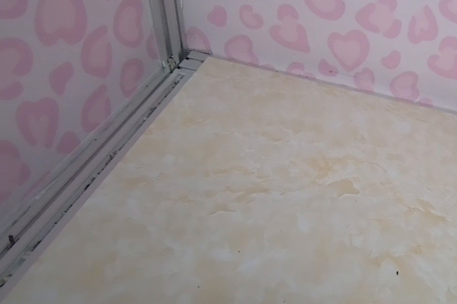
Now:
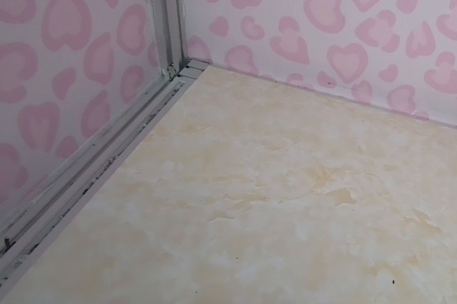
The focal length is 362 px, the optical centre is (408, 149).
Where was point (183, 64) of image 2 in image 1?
[183, 56]
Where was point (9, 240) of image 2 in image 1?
[13, 237]
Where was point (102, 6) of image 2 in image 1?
out of view
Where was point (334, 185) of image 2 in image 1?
[336, 175]
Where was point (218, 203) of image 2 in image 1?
[219, 196]
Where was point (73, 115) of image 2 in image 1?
[72, 110]
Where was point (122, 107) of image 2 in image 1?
[123, 101]
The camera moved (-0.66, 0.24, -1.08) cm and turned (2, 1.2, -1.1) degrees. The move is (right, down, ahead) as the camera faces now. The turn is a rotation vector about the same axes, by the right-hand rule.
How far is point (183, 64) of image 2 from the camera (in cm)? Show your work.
In image 1: (183, 56)
Lens distortion: small, but non-square pixels can throw off triangulation
Estimated depth ≈ 64.1 cm
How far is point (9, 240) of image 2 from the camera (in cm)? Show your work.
In image 1: (13, 237)
Lens distortion: small, but non-square pixels can throw off triangulation
Estimated depth ≈ 37.3 cm
